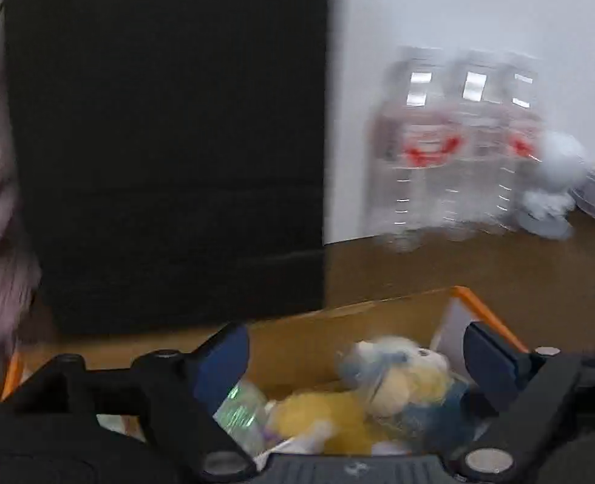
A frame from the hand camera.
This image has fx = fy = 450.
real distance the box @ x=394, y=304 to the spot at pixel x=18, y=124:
0.31 m
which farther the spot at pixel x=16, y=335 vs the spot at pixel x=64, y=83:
the spot at pixel x=16, y=335
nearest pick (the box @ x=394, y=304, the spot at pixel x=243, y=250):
the box @ x=394, y=304
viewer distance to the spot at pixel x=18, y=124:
0.28 m
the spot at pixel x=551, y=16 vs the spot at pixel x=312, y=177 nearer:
the spot at pixel x=312, y=177
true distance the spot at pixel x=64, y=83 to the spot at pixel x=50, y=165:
0.06 m
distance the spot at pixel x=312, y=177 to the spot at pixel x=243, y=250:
0.08 m
